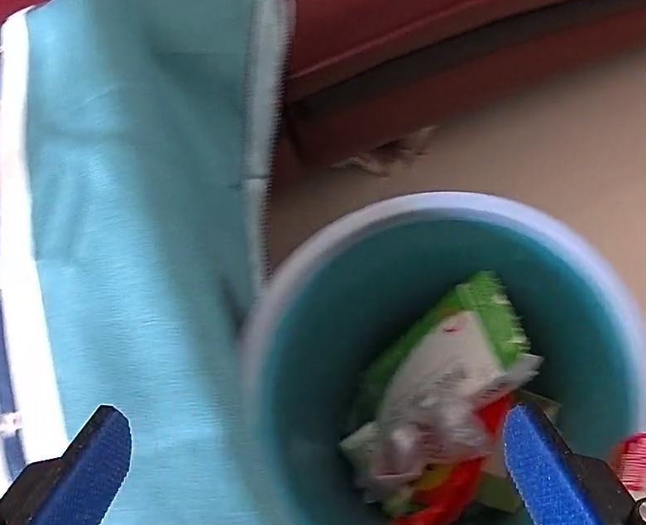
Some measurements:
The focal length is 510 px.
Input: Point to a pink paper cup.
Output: There isn't a pink paper cup in this view.
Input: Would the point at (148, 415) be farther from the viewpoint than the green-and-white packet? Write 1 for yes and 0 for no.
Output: 0
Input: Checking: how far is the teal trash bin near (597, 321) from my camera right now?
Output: 263 mm
